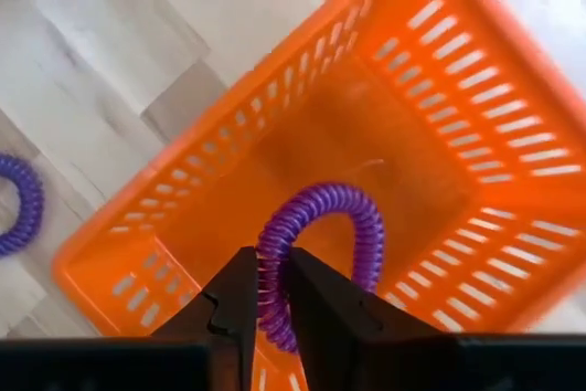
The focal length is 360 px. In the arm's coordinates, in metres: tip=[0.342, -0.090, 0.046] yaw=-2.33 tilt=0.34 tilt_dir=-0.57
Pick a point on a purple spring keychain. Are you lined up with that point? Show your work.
Purple spring keychain: pixel (319, 236)
Going straight down, the gripper lands at: (277, 259)
Error right in the picture ≈ 0.021 m
Error up in the picture ≈ 0.000 m
Picture right, in the arm's axes = (cos(yaw), sin(yaw)) = (cos(-2.33), sin(-2.33)) = (-0.688, -0.725)
Picture up, in the arm's axes = (-sin(yaw), cos(yaw)) = (0.725, -0.688)
Move = error right * picture right + error up * picture up = 0.021 * (-0.688, -0.725) + 0.000 * (0.725, -0.688) = (-0.014, -0.015) m
New position = tip + move = (0.342, -0.090) + (-0.014, -0.015) = (0.328, -0.105) m
Length of the move = sqrt((-0.014)^2 + (-0.015)^2) = 0.021 m
Lined up (within 0.02 m)? 0.021 >= 0.02, so no
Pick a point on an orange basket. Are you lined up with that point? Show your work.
Orange basket: pixel (402, 123)
Going straight down, the gripper lands at: (277, 259)
Error right in the picture ≈ 0.057 m
Error up in the picture ≈ 0.052 m
Picture right, in the arm's axes = (cos(yaw), sin(yaw)) = (cos(-2.33), sin(-2.33)) = (-0.688, -0.725)
Picture up, in the arm's axes = (-sin(yaw), cos(yaw)) = (0.725, -0.688)
Move = error right * picture right + error up * picture up = 0.057 * (-0.688, -0.725) + 0.052 * (0.725, -0.688) = (-0.002, -0.077) m
New position = tip + move = (0.342, -0.090) + (-0.002, -0.077) = (0.340, -0.167) m
Length of the move = sqrt((-0.002)^2 + (-0.077)^2) = 0.077 m
Lined up (within 0.02 m)? 0.077 >= 0.02, so no
